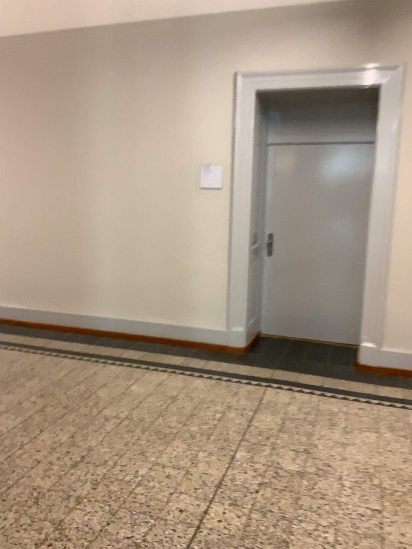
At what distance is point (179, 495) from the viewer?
93.9 inches

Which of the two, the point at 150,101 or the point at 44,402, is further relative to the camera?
the point at 150,101

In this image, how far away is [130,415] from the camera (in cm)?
317

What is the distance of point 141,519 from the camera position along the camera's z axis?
2.22 metres

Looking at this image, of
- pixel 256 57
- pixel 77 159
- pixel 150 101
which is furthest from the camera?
pixel 77 159

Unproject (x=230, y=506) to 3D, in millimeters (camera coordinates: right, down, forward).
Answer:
(118, 1119, 2312)

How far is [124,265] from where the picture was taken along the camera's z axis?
15.6ft

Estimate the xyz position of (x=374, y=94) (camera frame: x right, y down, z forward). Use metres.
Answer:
(1.53, -1.63, 4.27)

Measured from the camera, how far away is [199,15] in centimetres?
412

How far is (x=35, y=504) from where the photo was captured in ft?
7.54

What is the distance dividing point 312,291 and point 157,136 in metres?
2.16

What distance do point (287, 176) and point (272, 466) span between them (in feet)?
9.60

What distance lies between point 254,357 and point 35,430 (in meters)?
2.02

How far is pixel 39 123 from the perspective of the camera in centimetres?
479

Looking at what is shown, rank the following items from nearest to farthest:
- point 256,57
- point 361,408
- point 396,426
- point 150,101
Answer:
point 396,426 < point 361,408 < point 256,57 < point 150,101

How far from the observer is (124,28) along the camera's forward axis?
437 centimetres

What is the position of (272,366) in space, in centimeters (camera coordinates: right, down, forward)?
(57, 79, 407)

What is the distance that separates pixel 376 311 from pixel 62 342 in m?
2.86

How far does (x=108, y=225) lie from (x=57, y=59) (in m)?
1.69

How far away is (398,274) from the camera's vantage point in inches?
151

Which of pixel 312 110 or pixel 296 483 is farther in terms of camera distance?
pixel 312 110

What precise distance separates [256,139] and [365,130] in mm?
1072

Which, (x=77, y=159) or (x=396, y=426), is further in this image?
(x=77, y=159)
